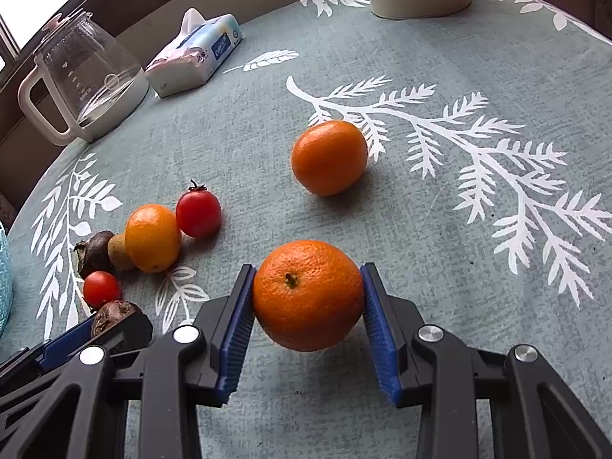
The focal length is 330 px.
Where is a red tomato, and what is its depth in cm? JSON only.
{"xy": [198, 216], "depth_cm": 18.6}
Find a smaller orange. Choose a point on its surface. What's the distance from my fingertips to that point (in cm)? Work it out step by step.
Where the fingertips would meet: pixel (311, 279), depth ≈ 12.9 cm
Smaller orange: pixel (330, 154), depth ≈ 16.3 cm
Forward = object depth − fingertip depth = 16.3 − 12.9 = 3.4 cm
Right of the fingertips ≈ 1.0 cm
Down from the fingertips ≈ -5.4 cm
Straight-line distance = √(forward² + right² + down²) = √(3.4² + 1.0² + (-5.4)²) = 6.5 cm
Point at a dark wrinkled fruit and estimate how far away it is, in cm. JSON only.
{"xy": [92, 254], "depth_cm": 18.8}
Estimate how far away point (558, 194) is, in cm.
12.4
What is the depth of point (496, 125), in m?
0.17
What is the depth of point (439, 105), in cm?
19.7
